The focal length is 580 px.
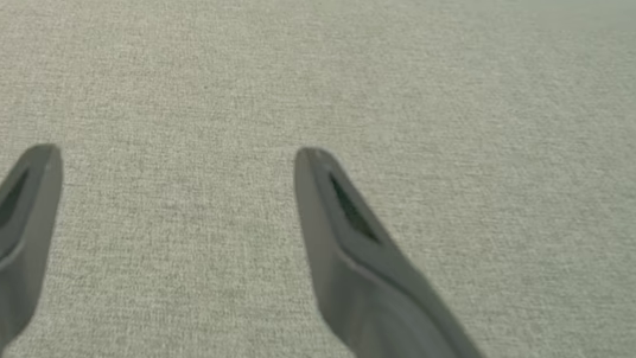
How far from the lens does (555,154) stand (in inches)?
12.27

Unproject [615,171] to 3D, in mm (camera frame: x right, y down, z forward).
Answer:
(135, -5, 312)

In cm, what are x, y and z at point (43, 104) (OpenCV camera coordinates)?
(-13.0, -3.5, 25.4)

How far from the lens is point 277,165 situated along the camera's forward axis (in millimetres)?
260

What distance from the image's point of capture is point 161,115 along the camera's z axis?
26.7cm

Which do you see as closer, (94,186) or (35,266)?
(35,266)

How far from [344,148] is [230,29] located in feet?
0.393

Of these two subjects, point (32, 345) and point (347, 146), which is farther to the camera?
point (347, 146)

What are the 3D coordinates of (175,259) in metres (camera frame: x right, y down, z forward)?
(-0.052, 0.030, 0.212)

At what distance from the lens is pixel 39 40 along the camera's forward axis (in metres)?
0.295

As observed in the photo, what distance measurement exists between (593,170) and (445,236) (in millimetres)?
98

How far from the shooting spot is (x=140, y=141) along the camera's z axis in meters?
0.251

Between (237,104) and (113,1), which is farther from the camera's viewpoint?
(113,1)

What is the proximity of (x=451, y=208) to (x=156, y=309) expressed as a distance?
0.438 ft

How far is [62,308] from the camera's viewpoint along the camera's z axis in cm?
18.6

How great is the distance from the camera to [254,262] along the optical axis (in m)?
0.220

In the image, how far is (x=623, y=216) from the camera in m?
0.289

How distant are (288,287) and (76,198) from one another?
9.0 cm

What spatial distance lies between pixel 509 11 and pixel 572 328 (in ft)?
0.932

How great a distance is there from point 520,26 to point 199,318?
0.329m

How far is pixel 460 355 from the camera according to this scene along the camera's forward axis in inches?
2.92

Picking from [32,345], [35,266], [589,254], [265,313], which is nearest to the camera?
[35,266]

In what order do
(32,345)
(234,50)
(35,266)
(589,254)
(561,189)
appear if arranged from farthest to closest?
(234,50) > (561,189) > (589,254) > (32,345) > (35,266)
